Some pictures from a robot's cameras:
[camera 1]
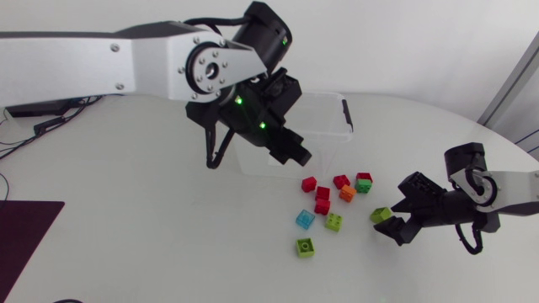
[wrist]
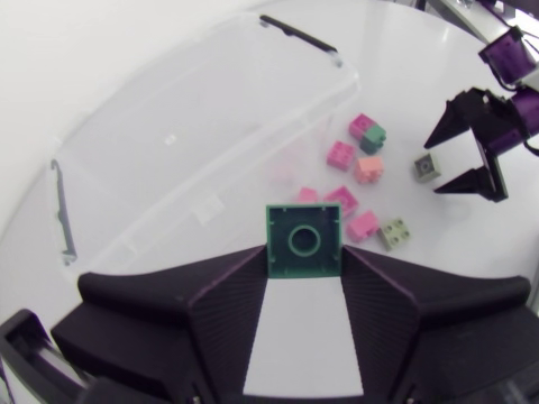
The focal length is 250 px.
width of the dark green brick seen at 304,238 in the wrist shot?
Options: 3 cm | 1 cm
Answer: 3 cm
